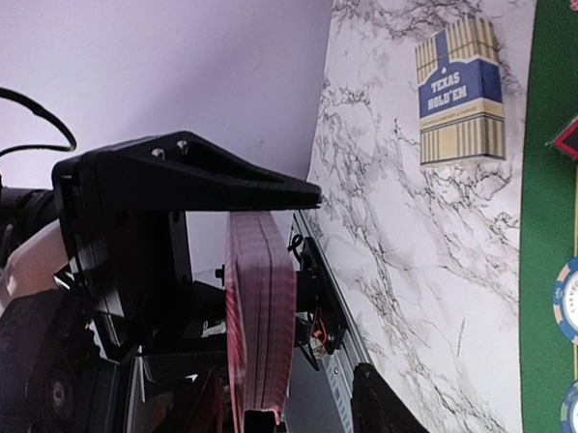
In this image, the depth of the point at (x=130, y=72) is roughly 18.5in.
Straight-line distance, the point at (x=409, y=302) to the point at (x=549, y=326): 5.5in.
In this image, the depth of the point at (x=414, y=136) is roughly 10.2in.
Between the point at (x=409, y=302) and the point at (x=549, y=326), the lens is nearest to the point at (x=549, y=326).
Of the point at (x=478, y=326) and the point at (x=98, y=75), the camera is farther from the point at (x=98, y=75).
